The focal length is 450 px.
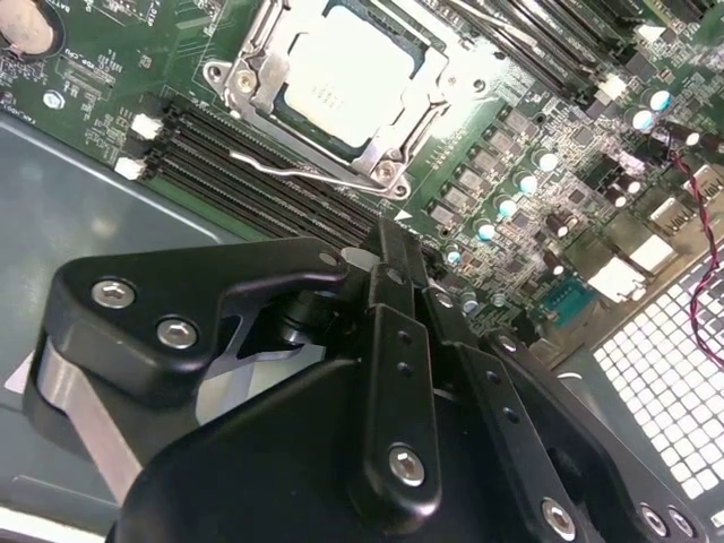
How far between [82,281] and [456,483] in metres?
0.068

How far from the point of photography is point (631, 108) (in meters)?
0.193

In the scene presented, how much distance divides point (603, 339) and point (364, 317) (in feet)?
0.546

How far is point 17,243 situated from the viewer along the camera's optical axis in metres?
0.218

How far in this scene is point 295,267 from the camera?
0.102 metres

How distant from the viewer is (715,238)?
19.0 cm

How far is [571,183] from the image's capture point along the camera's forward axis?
212 mm

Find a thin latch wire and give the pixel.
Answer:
(295, 172)

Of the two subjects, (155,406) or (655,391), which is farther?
(655,391)

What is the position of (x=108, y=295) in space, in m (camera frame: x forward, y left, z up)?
(0.070, 0.040, -0.004)

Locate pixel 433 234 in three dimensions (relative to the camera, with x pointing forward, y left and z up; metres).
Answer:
(0.225, -0.037, 0.017)

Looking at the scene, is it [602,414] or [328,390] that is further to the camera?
[602,414]

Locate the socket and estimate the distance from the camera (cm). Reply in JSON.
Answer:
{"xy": [341, 85], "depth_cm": 18.0}

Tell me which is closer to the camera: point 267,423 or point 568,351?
point 267,423

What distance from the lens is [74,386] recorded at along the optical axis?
2.74 inches

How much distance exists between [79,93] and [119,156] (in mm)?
29

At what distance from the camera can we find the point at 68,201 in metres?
0.202

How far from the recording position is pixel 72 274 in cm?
7.0

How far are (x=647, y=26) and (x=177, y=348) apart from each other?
191 millimetres
